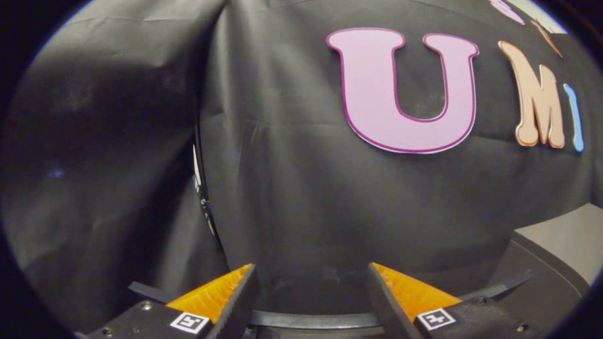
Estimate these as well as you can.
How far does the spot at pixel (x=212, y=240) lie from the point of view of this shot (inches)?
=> 14.4 inches or so.
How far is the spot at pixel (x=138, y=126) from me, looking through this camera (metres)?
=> It's 0.245 metres away.
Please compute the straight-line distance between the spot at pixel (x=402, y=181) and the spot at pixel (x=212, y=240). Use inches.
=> Around 14.7 inches, point to point.
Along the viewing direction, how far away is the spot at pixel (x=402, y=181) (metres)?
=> Estimated at 0.348 metres.
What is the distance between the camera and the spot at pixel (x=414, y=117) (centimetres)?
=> Close to 32.8 centimetres.
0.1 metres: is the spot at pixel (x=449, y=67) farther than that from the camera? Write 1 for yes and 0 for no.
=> 1
